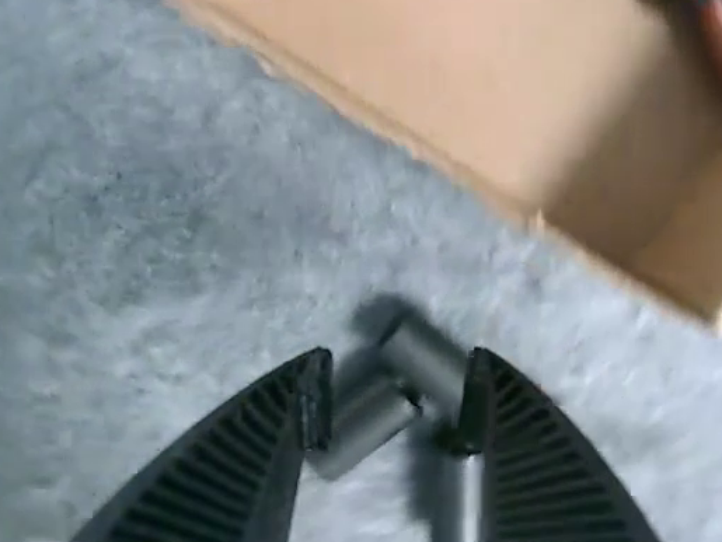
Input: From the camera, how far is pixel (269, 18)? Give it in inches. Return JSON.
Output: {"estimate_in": 6.8}
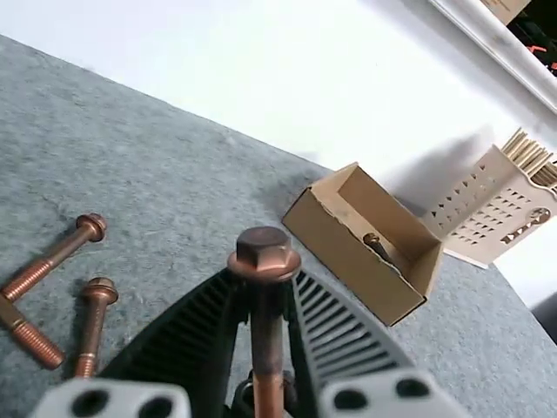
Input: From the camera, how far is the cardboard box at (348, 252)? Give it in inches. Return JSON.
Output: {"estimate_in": 14.8}
